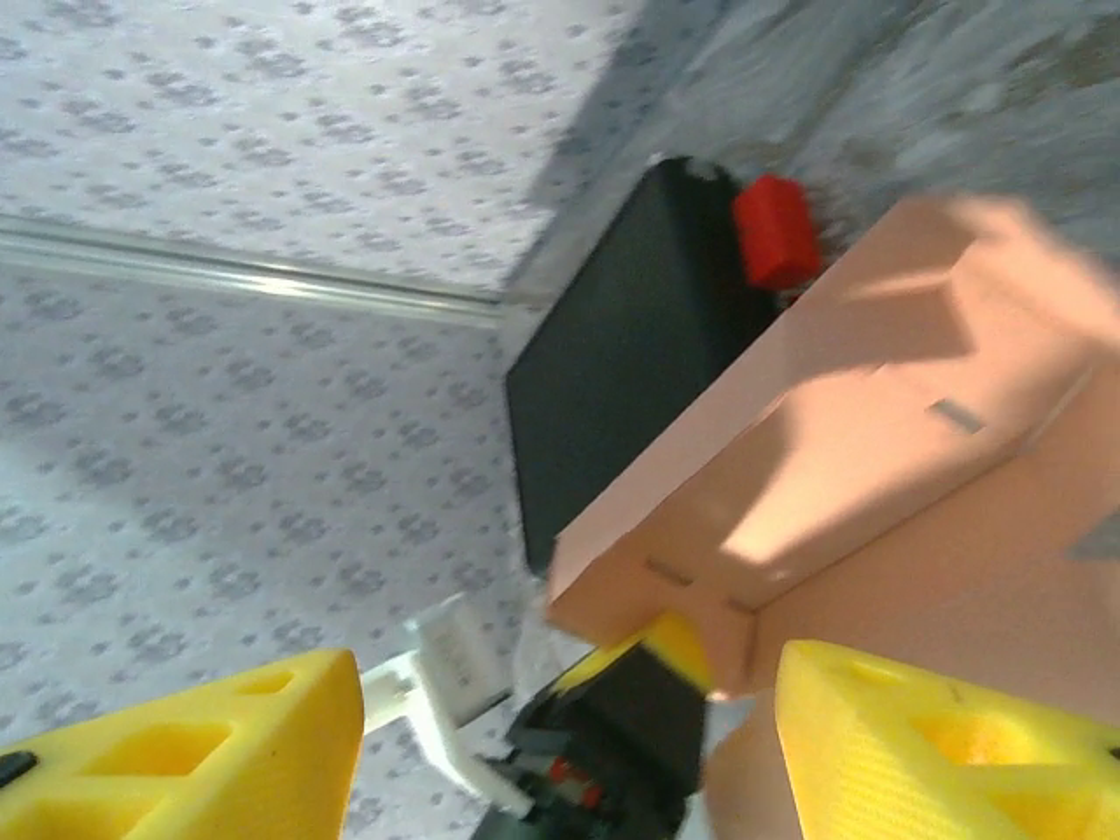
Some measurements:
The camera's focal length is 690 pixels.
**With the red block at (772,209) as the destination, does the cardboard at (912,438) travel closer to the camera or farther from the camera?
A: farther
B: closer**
A

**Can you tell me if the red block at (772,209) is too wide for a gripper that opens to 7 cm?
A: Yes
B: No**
B

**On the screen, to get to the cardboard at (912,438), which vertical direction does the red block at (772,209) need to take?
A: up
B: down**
B

